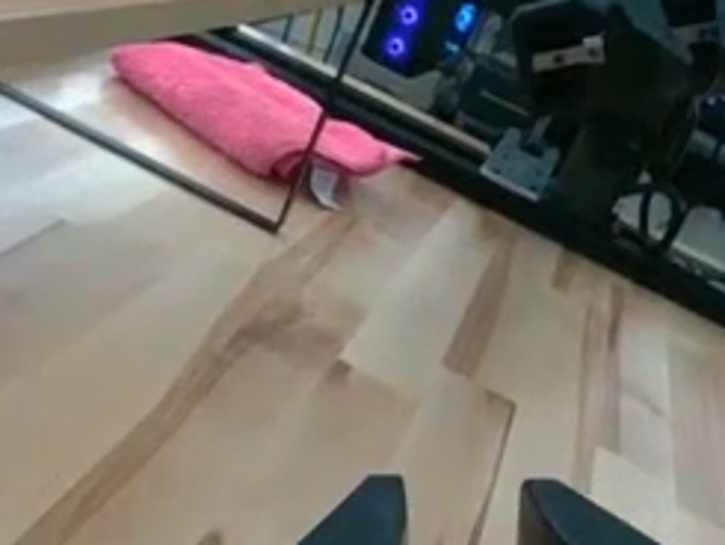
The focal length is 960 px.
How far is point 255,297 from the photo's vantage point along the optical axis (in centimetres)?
54.0

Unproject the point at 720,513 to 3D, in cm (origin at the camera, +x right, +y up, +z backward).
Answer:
(21.0, -14.1, -54.7)

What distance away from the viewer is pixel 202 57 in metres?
0.791

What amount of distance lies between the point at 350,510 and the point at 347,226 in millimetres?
584

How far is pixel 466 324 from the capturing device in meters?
0.617

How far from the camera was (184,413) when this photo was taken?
16.73 inches

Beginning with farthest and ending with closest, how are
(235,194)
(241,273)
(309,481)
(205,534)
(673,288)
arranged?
(673,288) → (235,194) → (241,273) → (309,481) → (205,534)

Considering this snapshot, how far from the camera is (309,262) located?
607 mm

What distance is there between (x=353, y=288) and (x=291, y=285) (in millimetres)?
45

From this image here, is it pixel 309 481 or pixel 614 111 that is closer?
pixel 309 481

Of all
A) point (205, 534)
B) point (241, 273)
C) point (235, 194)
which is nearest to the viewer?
point (205, 534)

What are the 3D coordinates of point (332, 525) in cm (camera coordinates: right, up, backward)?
(-0.3, -2.4, -8.8)

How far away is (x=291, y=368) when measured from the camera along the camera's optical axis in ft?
1.613

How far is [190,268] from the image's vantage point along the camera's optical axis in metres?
0.542

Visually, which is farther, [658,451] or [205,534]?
[658,451]

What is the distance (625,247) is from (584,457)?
318mm

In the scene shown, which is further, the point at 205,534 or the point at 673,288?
the point at 673,288

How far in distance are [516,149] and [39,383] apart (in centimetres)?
57.6

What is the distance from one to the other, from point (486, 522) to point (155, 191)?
29.9 cm

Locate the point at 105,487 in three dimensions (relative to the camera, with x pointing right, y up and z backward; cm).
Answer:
(-9.9, -8.3, -36.3)

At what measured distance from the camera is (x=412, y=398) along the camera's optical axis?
514mm

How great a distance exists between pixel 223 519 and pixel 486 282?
0.356m

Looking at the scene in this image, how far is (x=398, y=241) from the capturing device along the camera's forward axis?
0.686 meters
